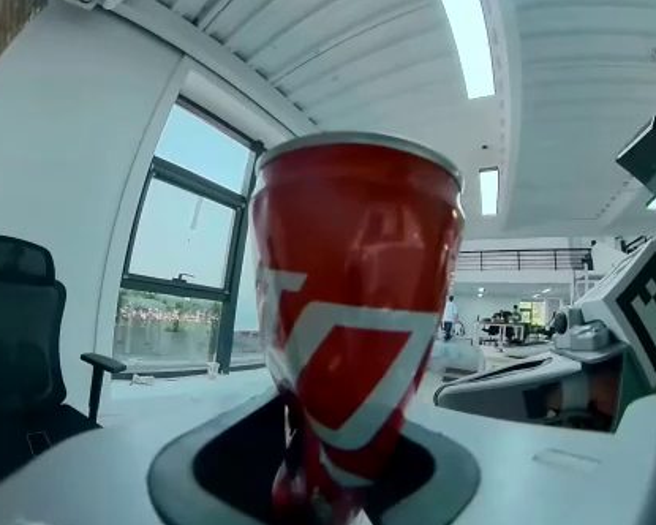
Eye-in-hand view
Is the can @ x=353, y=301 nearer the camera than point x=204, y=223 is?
Yes.

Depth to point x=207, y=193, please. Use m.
Approximately 1.714 metres.

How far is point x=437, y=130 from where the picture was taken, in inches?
Approximately 85.8 inches.

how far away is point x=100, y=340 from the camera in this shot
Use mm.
Approximately 866 millimetres.

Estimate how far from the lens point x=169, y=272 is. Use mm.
Approximately 1483 millimetres.

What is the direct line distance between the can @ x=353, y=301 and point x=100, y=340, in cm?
Approximately 146.1 centimetres.

